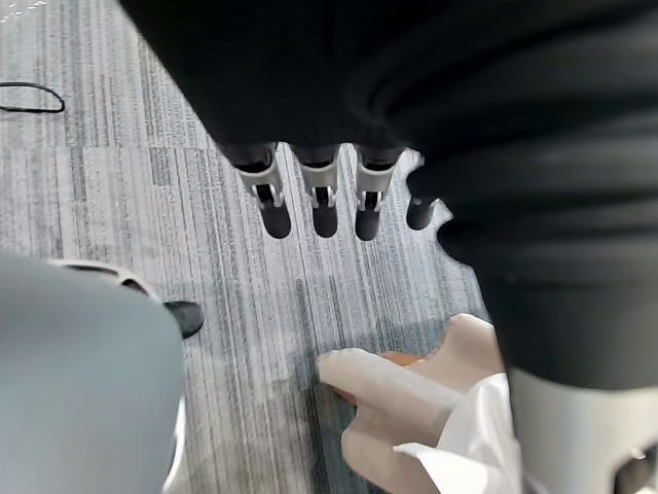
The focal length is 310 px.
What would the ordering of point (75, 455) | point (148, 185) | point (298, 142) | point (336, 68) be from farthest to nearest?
1. point (148, 185)
2. point (75, 455)
3. point (298, 142)
4. point (336, 68)

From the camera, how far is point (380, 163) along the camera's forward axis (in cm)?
13.4

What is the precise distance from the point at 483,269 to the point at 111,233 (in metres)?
0.606

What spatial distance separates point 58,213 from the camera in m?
0.496

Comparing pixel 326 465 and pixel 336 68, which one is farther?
pixel 326 465

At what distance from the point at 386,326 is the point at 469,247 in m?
0.603

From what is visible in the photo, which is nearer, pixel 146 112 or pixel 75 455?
pixel 75 455

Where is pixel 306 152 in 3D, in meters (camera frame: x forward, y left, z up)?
(0.125, 0.012, 0.042)

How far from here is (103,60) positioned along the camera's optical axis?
1.792 ft

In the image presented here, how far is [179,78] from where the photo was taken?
0.074 m

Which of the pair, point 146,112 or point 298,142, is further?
point 146,112

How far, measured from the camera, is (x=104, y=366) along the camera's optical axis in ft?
0.519

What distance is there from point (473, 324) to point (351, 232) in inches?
11.96

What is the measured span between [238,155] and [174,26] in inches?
2.27

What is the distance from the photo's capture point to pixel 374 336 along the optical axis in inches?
24.89

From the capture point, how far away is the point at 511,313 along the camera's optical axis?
6.4 cm

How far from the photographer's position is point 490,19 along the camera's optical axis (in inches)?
1.70

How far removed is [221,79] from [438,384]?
41.7cm

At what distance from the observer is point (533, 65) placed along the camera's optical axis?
0.044 metres

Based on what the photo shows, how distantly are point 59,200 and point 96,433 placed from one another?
1.708ft

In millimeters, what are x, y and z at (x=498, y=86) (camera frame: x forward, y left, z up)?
(48, -24, 26)

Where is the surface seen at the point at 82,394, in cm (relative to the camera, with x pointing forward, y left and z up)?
(14.2, 11.6, -6.3)

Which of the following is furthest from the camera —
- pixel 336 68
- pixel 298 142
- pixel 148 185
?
pixel 148 185
